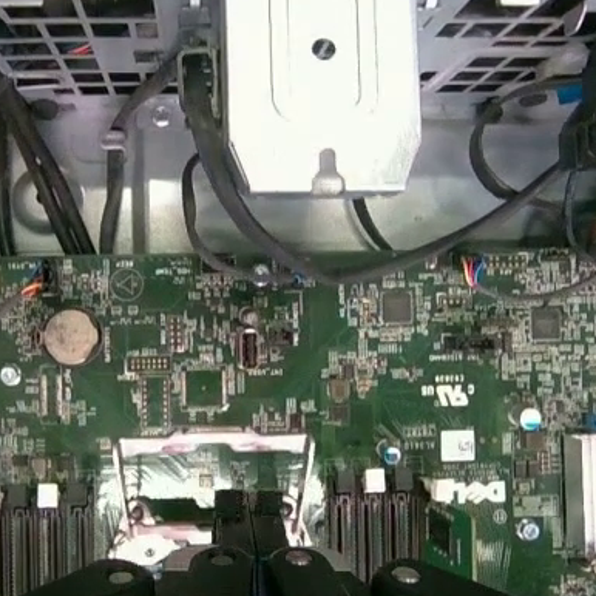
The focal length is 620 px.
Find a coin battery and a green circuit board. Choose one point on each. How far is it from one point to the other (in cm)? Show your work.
Coin battery: at (70, 337), depth ≈ 22.3 cm
Green circuit board: at (179, 363), depth ≈ 23.0 cm
Offset in the image plane ≈ 4.1 cm
Depth offset = 23.0 - 22.3 = 0.7 cm
Straight-line distance = √(offset in the image plane² + depth offset²) = √(4.1² + 0.7²) = 4.2 cm
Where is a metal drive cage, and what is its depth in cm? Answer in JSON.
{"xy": [321, 54], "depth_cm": 15.5}
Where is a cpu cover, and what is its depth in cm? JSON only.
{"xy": [212, 447], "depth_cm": 22.3}
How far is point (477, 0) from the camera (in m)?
0.164
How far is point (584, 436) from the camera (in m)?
0.227
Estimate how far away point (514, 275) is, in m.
0.235
